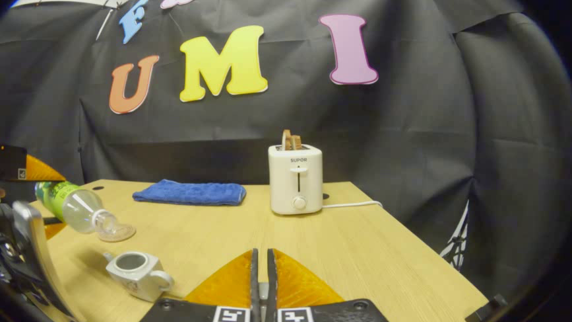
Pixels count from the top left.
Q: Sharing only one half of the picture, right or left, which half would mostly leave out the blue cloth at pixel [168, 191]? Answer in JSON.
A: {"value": "right"}
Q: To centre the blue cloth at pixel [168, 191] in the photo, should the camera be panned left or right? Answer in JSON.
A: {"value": "left"}
